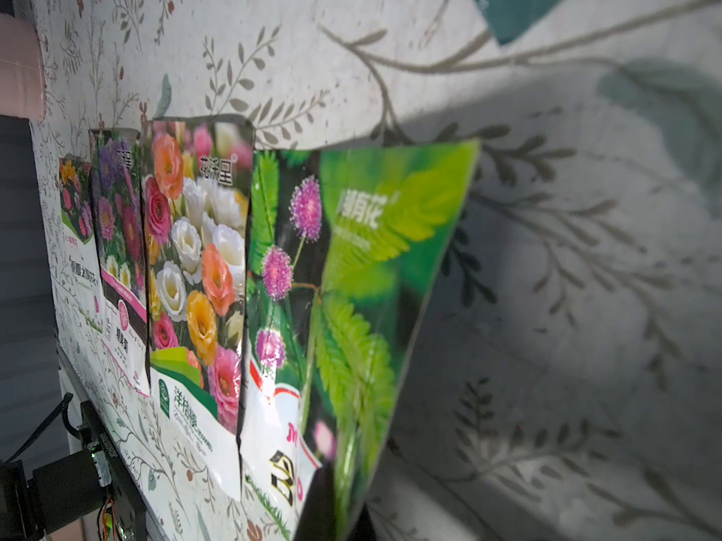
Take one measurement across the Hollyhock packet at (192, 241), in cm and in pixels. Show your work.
Real size ≈ 16.7 cm
Edge pixels: (186, 436), (197, 118)
Size in pixels = √((197 − 186)² + (436 − 118)²) = 318 px
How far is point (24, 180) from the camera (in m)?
0.481
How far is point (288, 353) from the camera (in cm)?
12.3
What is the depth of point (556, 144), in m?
0.065
